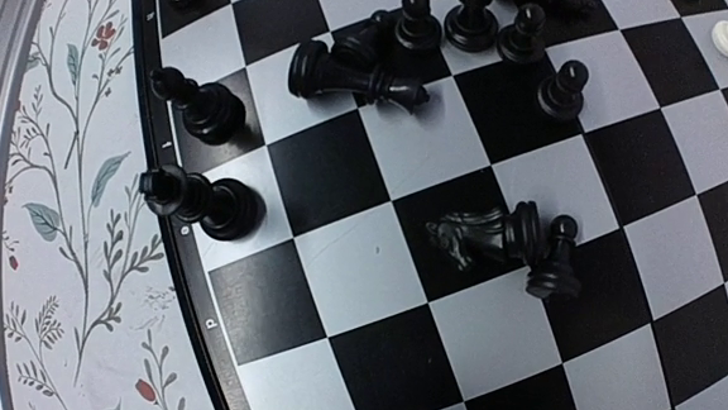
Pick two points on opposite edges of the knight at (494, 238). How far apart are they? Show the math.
Actual span ≈ 2.9 cm
Endpoints: (436, 246), (540, 232)
Span in pixels = √((540 - 436)² + (246 - 232)²) = 105 px
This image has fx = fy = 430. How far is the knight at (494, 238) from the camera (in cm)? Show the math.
Distance from the camera = focal length × actual span / span in pixels = 430 × 2.9 / 105 = 11.9 cm
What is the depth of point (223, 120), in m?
0.127
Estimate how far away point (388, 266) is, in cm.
12.5
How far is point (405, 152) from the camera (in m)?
0.128
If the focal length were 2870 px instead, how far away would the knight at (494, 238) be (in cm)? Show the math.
Distance from the camera = focal length × actual span / span in pixels = 2870 × 2.9 / 105 = 79.3 cm
